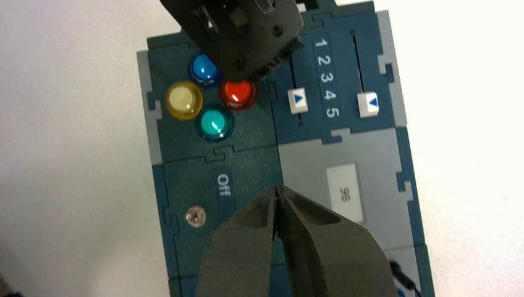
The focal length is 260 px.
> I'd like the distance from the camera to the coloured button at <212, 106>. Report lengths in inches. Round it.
Depth: 9 in.
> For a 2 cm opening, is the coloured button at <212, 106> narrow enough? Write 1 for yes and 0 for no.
0
